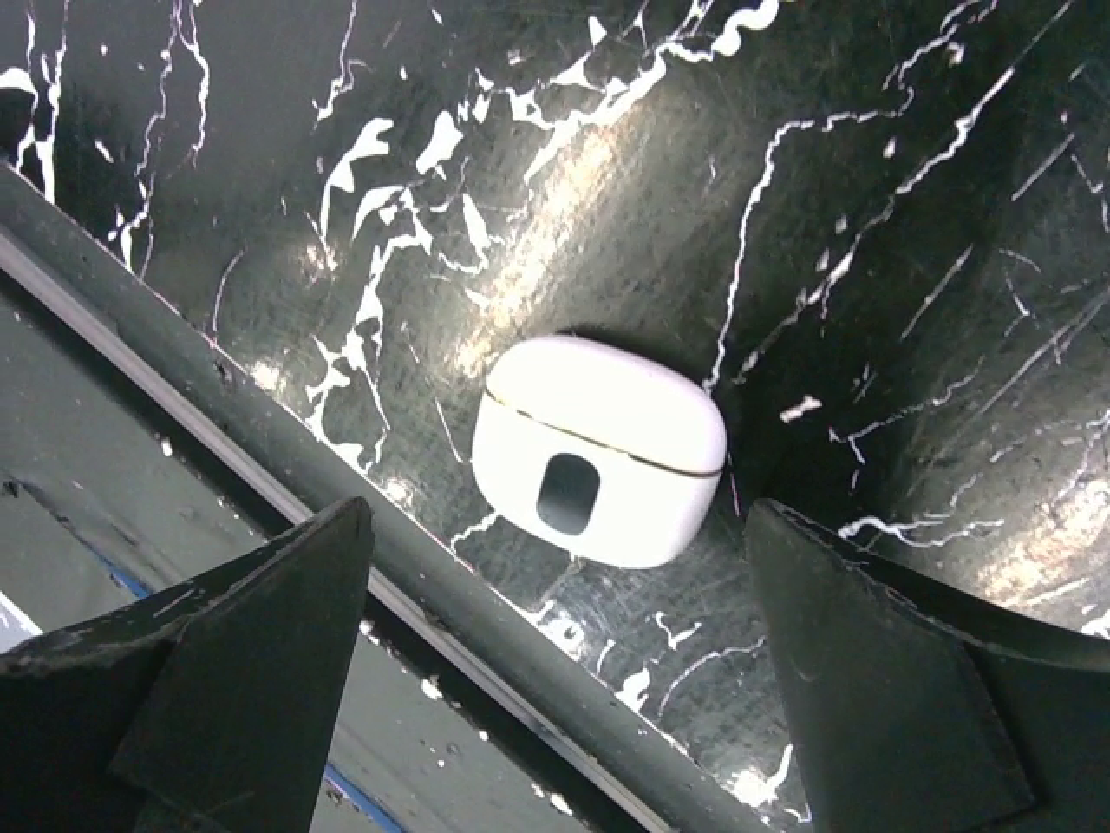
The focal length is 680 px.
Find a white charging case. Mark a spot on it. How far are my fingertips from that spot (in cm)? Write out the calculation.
Where the fingertips would meet: pixel (553, 512), depth ≈ 14.9 cm
White charging case: pixel (599, 446), depth ≈ 14.0 cm
Forward = object depth - fingertip depth = 14.0 - 14.9 = -0.9 cm
Right of the fingertips ≈ 0.9 cm
Down from the fingertips ≈ -1.5 cm
Total distance = sqrt(forward^2 + right^2 + down^2) = sqrt((-0.9)^2 + 0.9^2 + (-1.5)^2) = 2.0 cm
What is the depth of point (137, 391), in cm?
22.1
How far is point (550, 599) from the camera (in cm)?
17.9
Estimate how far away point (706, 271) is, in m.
0.141
